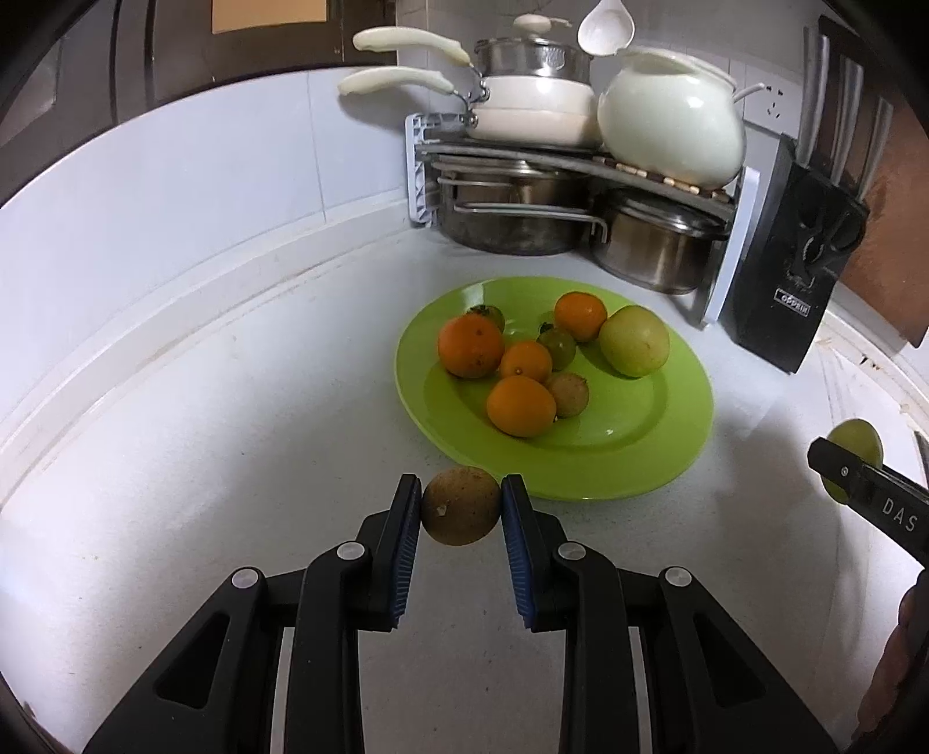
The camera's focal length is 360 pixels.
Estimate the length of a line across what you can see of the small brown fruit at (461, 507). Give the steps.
Physical size ≈ 2.7 cm
Edges: (461, 466), (461, 546)
Apparent size = 546 − 466 = 80 px
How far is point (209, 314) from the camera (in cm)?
30.6
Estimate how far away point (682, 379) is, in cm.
21.9
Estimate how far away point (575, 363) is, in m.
0.244
